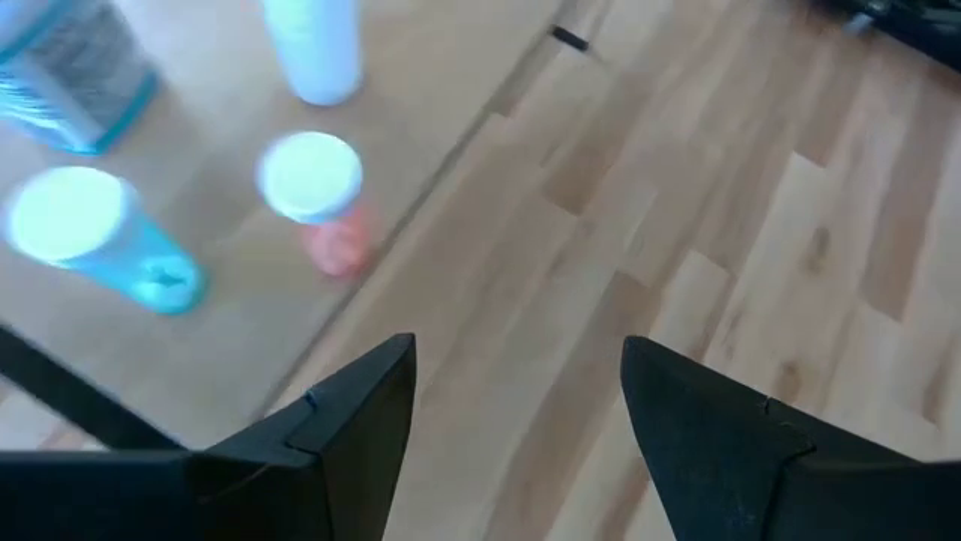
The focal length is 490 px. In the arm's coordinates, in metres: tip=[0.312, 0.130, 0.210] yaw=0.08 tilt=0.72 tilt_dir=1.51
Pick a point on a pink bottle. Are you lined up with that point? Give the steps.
Pink bottle: at (319, 205)
Going straight down, the gripper lands at: (458, 425)
Offset right in the picture ≈ -0.055 m
Offset up in the picture ≈ 0.045 m
Picture right, in the arm's axes = (cos(yaw), sin(yaw)) = (cos(0.08), sin(0.08)) = (0.997, 0.080)
Picture up, in the arm's axes = (-sin(yaw), cos(yaw)) = (-0.080, 0.997)
Move = offset right × picture right + offset up × picture up = -0.055 × (0.997, 0.080) + 0.045 × (-0.080, 0.997) = (-0.058, 0.040) m
Goal = tip + move = (0.312, 0.130) + (-0.058, 0.040) = (0.254, 0.170) m
Length of the move = √((-0.058)² + 0.040²) = 0.070 m
Lined up (within 0.02 m)? 0.070 ≥ 0.02, so no
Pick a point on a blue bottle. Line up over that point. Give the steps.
Blue bottle: at (93, 242)
Going straight down, the gripper lands at: (458, 425)
Offset right in the picture ≈ -0.109 m
Offset up in the picture ≈ 0.030 m
Picture right, in the arm's axes = (cos(yaw), sin(yaw)) = (cos(0.08), sin(0.08)) = (0.997, 0.080)
Picture up, in the arm's axes = (-sin(yaw), cos(yaw)) = (-0.080, 0.997)
Move = offset right × picture right + offset up × picture up = -0.109 × (0.997, 0.080) + 0.030 × (-0.080, 0.997) = (-0.111, 0.021) m
Goal = tip + move = (0.312, 0.130) + (-0.111, 0.021) = (0.201, 0.151) m
Length of the move = √((-0.111)² + 0.021²) = 0.113 m
Lined up already (within 0.02 m)? 0.113 ≥ 0.02, so no
